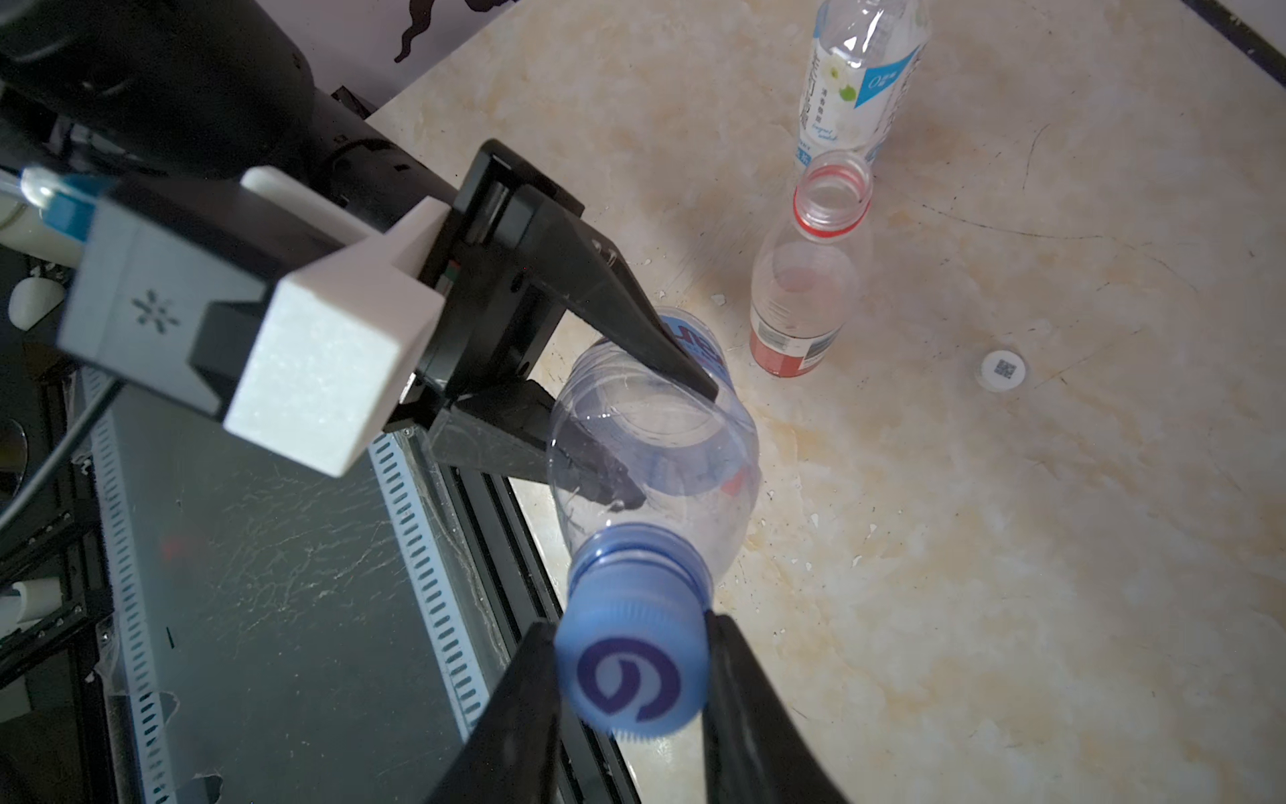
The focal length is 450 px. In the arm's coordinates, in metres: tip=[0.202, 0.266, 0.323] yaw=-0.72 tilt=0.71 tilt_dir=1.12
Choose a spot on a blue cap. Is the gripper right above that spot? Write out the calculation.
Blue cap: pixel (631, 646)
Where the gripper would land: (630, 643)
Offset right in the image ≈ 0.005 m
Offset up in the image ≈ 0.004 m
Image right, in the arm's axes = (cos(yaw), sin(yaw)) = (cos(-0.72), sin(-0.72)) = (0.752, -0.659)
Image up, in the arm's axes = (-sin(yaw), cos(yaw)) = (0.659, 0.752)
Move = offset right × image right + offset up × image up = 0.005 × (0.752, -0.659) + 0.004 × (0.659, 0.752) = (0.006, 0.000) m
New position = tip + move = (0.202, 0.266) + (0.006, 0.000) = (0.208, 0.266) m
Distance to move = √(0.006² + 0.000²) = 0.006 m
Lined up (within 0.02 m)? 0.006 < 0.02, so yes
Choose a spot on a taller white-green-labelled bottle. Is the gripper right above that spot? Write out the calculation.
Taller white-green-labelled bottle: pixel (868, 35)
Where the gripper would land: (630, 643)
Offset right in the image ≈ 0.105 m
Offset up in the image ≈ 0.257 m
Image right, in the arm's axes = (cos(yaw), sin(yaw)) = (cos(-0.72), sin(-0.72)) = (0.752, -0.659)
Image up, in the arm's axes = (-sin(yaw), cos(yaw)) = (0.659, 0.752)
Move = offset right × image right + offset up × image up = 0.105 × (0.752, -0.659) + 0.257 × (0.659, 0.752) = (0.248, 0.124) m
New position = tip + move = (0.202, 0.266) + (0.248, 0.124) = (0.450, 0.390) m
Distance to move = √(0.248² + 0.124²) = 0.277 m
Lined up (within 0.02 m)? 0.277 ≥ 0.02, so no
